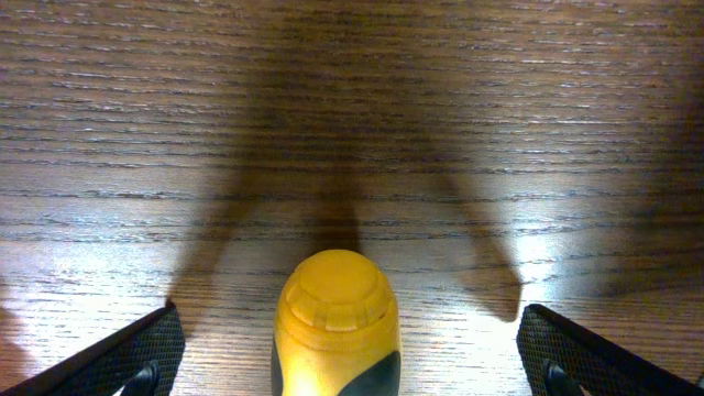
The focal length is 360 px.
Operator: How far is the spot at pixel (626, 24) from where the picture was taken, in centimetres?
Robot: ~7.3 centimetres
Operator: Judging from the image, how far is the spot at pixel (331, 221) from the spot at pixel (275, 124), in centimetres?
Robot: ~2.6 centimetres
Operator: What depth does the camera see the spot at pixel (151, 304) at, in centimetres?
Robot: ~9.5 centimetres
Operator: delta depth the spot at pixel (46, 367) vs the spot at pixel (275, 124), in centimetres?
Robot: ~2.4 centimetres
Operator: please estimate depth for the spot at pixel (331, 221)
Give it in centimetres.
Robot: ~8.7 centimetres
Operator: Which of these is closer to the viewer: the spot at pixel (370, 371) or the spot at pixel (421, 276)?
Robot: the spot at pixel (370, 371)
